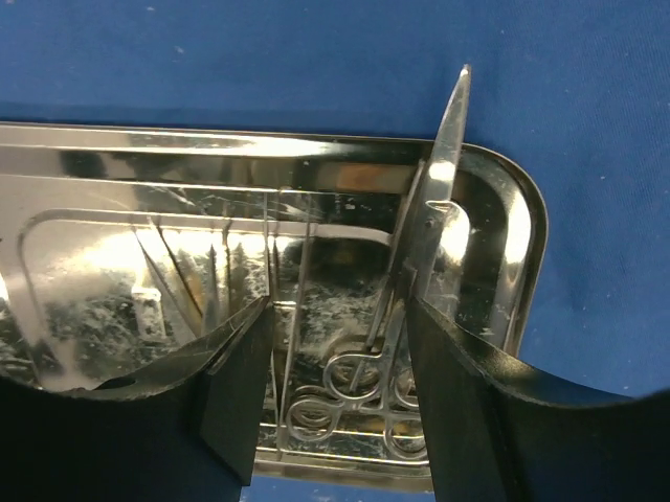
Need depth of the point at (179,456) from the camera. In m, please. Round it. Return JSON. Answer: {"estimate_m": 0.06}
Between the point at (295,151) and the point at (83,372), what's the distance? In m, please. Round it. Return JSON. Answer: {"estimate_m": 0.16}
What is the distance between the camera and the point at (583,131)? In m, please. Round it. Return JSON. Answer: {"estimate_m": 0.13}
